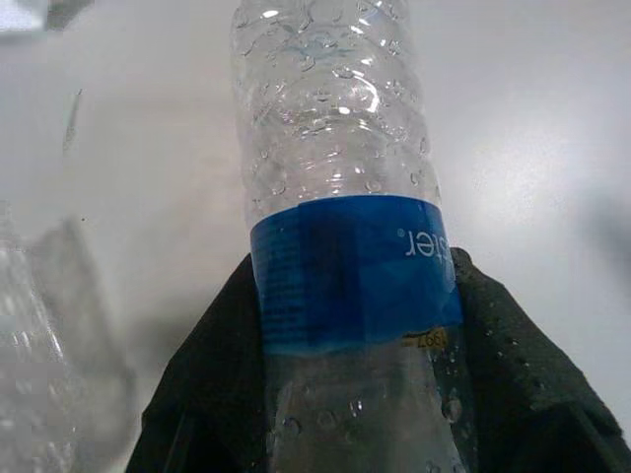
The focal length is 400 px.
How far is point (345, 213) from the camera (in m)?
0.069
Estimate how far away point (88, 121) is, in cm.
20.0
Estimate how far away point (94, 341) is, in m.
0.151
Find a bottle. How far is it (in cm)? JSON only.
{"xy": [339, 246], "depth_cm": 6.8}
